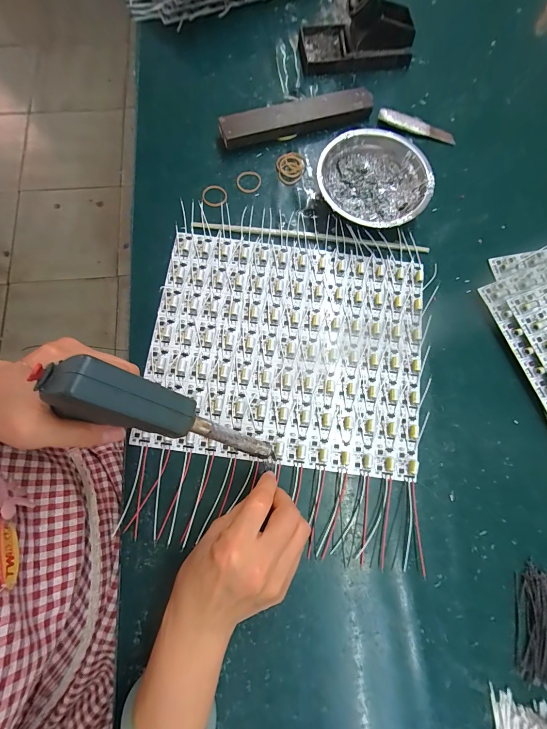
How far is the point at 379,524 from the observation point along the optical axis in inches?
11.46

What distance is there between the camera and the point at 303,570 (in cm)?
28.0

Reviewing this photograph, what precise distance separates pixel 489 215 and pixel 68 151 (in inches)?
70.86

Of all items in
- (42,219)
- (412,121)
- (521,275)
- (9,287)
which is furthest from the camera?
(42,219)

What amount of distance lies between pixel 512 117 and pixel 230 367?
0.490 meters

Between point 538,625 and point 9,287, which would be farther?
point 9,287

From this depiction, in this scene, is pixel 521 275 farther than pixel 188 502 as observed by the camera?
Yes

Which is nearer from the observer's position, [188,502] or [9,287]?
[188,502]

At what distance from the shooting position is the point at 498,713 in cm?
25.6

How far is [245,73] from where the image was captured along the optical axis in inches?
15.93

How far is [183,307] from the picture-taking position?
332 millimetres

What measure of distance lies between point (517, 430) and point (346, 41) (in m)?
0.540

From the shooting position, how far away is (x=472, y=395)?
12.60 inches

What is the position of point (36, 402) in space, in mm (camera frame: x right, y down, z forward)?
(-162, 26, 204)

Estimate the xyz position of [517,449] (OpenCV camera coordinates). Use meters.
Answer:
(0.251, 0.087, 0.307)

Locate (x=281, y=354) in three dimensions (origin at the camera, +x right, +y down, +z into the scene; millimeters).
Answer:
(8, -11, 323)

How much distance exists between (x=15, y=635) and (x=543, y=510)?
0.440 m

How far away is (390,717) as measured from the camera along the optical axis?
0.843 feet

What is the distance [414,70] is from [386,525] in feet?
1.898

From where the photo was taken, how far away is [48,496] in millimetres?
251

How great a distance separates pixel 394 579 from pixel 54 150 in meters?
1.899

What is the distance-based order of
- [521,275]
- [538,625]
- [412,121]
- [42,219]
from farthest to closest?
[42,219], [412,121], [521,275], [538,625]

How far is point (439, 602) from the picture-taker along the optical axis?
0.908 feet
